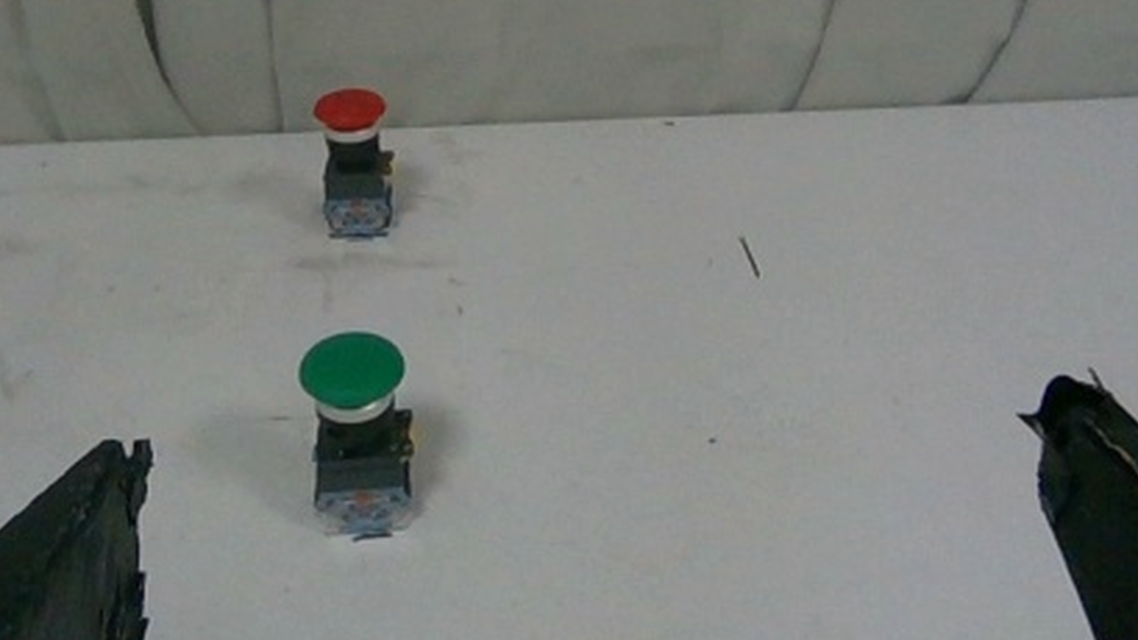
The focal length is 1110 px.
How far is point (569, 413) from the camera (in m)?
0.48
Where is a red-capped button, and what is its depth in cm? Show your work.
Location: (349, 112)
Edge pixels: (315, 109), (385, 109)
Size in the image = 385 − 315 = 70 px
Physical size ≈ 3.6 cm
Distance = focal length × physical size / size in the image = 1110 × 3.6 / 70 = 57.1 cm
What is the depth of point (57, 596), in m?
0.08
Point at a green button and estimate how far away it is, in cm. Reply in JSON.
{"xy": [354, 371], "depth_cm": 39.5}
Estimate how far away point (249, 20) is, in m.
0.66
